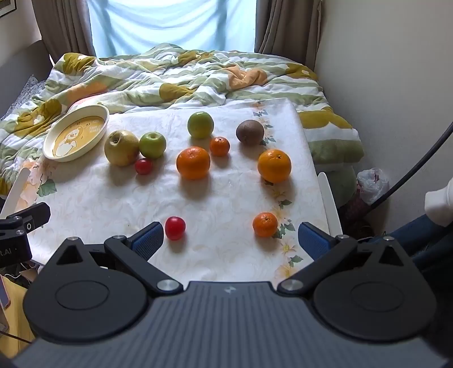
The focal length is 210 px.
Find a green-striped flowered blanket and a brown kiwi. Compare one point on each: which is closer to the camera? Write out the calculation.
Green-striped flowered blanket: pixel (169, 76), depth ~ 99.2 cm
Brown kiwi: pixel (249, 132), depth ~ 38.1 cm
Depths: 38.1 < 99.2
Answer: brown kiwi
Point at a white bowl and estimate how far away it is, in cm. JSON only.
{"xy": [65, 143], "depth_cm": 39.4}
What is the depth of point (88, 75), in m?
0.828
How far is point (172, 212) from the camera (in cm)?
30.9
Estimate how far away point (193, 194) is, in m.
0.331
